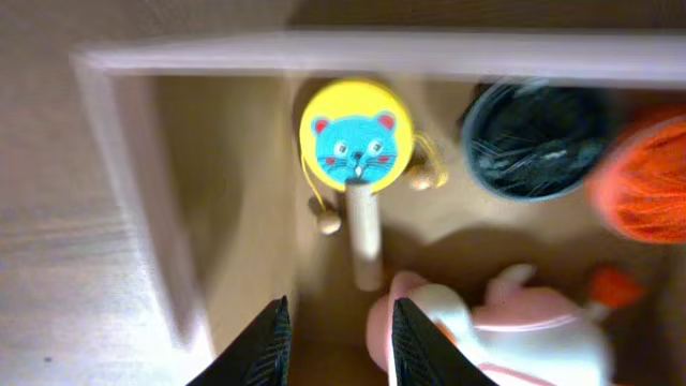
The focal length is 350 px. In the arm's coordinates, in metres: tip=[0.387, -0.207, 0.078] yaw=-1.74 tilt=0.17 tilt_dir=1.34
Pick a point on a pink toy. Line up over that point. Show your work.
Pink toy: at (530, 337)
Spot straight below the gripper: (370, 197)
Error right in the picture ≈ 0.074 m
Error up in the picture ≈ -0.047 m
Picture right, in the arm's axes = (cos(yaw), sin(yaw)) = (cos(-1.74), sin(-1.74)) = (-0.168, -0.986)
Picture up, in the arm's axes = (-sin(yaw), cos(yaw)) = (0.986, -0.168)
Move = error right × picture right + error up × picture up = 0.074 × (-0.168, -0.986) + (-0.047) × (0.986, -0.168) = (-0.059, -0.065) m
New position = tip + move = (0.387, -0.207) + (-0.059, -0.065) = (0.328, -0.272) m
Length of the move = √((-0.059)² + (-0.065)²) = 0.088 m
Lined up already (within 0.02 m)? 0.088 ≥ 0.02, so no
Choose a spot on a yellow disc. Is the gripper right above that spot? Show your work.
Yellow disc: at (356, 123)
Spot straight below the gripper: (370, 197)
Error right in the picture ≈ -0.007 m
Error up in the picture ≈ 0.035 m
Picture right, in the arm's axes = (cos(yaw), sin(yaw)) = (cos(-1.74), sin(-1.74)) = (-0.168, -0.986)
Picture up, in the arm's axes = (-sin(yaw), cos(yaw)) = (0.986, -0.168)
Move = error right × picture right + error up × picture up = -0.007 × (-0.168, -0.986) + 0.035 × (0.986, -0.168) = (0.036, 0.001) m
New position = tip + move = (0.387, -0.207) + (0.036, 0.001) = (0.423, -0.206) m
Length of the move = √(0.036² + 0.001²) = 0.036 m
Lined up (within 0.02 m)? 0.036 ≥ 0.02, so no
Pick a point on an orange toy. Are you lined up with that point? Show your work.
Orange toy: at (637, 182)
Spot straight below the gripper: (370, 197)
Error right in the picture ≈ 0.099 m
Error up in the picture ≈ 0.022 m
Picture right, in the arm's axes = (cos(yaw), sin(yaw)) = (cos(-1.74), sin(-1.74)) = (-0.168, -0.986)
Picture up, in the arm's axes = (-sin(yaw), cos(yaw)) = (0.986, -0.168)
Move = error right × picture right + error up × picture up = 0.099 × (-0.168, -0.986) + 0.022 × (0.986, -0.168) = (0.005, -0.101) m
New position = tip + move = (0.387, -0.207) + (0.005, -0.101) = (0.392, -0.308) m
Length of the move = √(0.005² + (-0.101)²) = 0.101 m
Lined up (within 0.02 m)? 0.101 ≥ 0.02, so no
